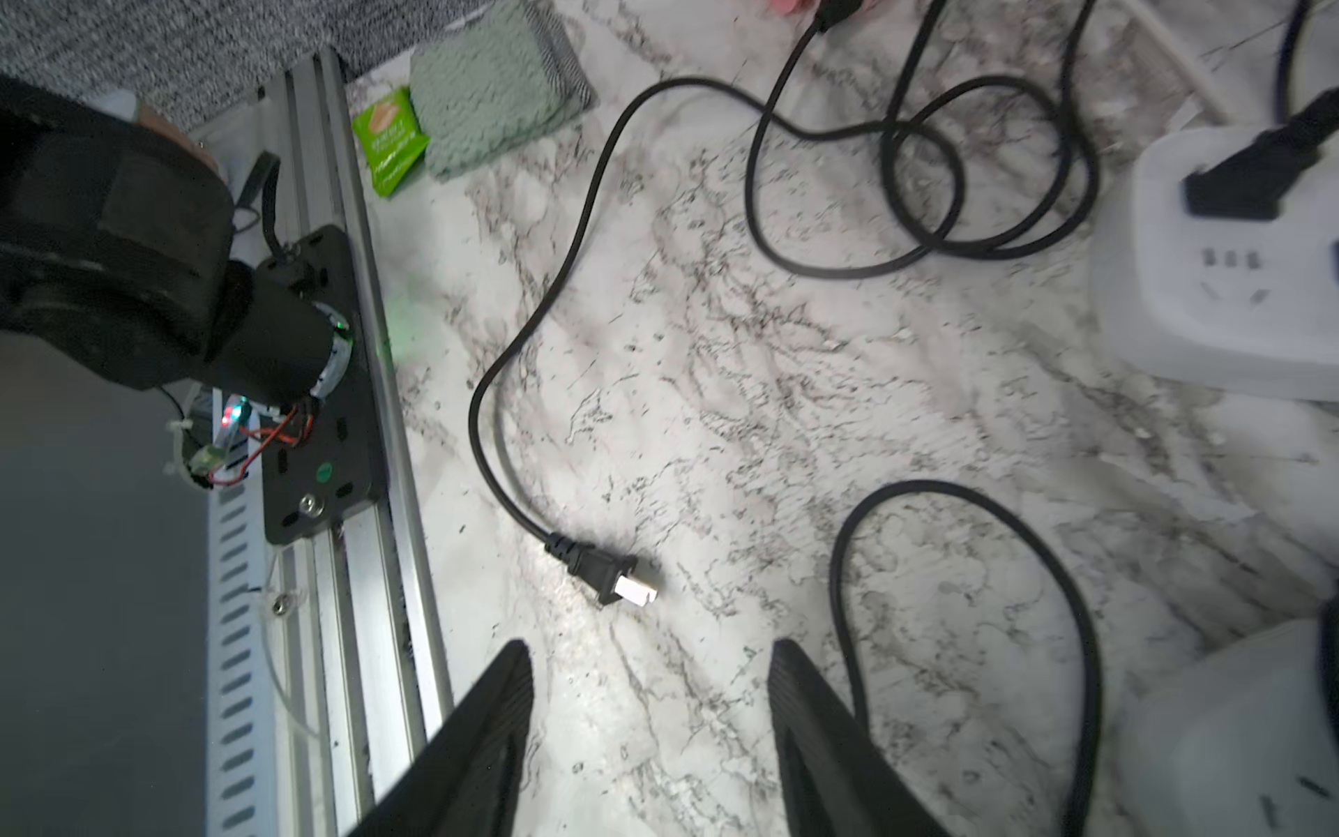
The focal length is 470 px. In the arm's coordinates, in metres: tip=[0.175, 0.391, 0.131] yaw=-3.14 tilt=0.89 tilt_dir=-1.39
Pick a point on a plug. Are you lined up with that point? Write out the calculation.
Plug: at (602, 568)
Going straight down, the gripper lands at: (712, 649)
Gap right in the picture ≈ -0.045 m
Gap up in the picture ≈ 0.029 m
Picture right, in the arm's axes = (cos(yaw), sin(yaw)) = (cos(-3.14), sin(-3.14)) = (-1.000, -0.002)
Picture up, in the arm's axes = (-sin(yaw), cos(yaw)) = (0.002, -1.000)
Move = gap right × picture right + gap up × picture up = -0.045 × (-1.000, -0.002) + 0.029 × (0.002, -1.000) = (0.045, -0.029) m
Target = tip + move = (0.175, 0.391) + (0.045, -0.029) = (0.220, 0.362) m
Length of the move = √(0.045² + (-0.029)²) = 0.054 m
Lined up (within 0.02 m)? 0.054 ≥ 0.02, so no
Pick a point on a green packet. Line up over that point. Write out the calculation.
Green packet: at (388, 132)
Going straight down, the gripper lands at: (712, 649)
Gap right in the picture ≈ -0.223 m
Gap up in the picture ≈ 0.318 m
Picture right, in the arm's axes = (cos(yaw), sin(yaw)) = (cos(-3.14), sin(-3.14)) = (-1.000, -0.002)
Picture up, in the arm's axes = (-sin(yaw), cos(yaw)) = (0.002, -1.000)
Move = gap right × picture right + gap up × picture up = -0.223 × (-1.000, -0.002) + 0.318 × (0.002, -1.000) = (0.224, -0.318) m
Target = tip + move = (0.175, 0.391) + (0.224, -0.318) = (0.399, 0.073) m
Length of the move = √(0.224² + (-0.318)²) = 0.389 m
Already lined up (within 0.02 m)? 0.389 ≥ 0.02, so no
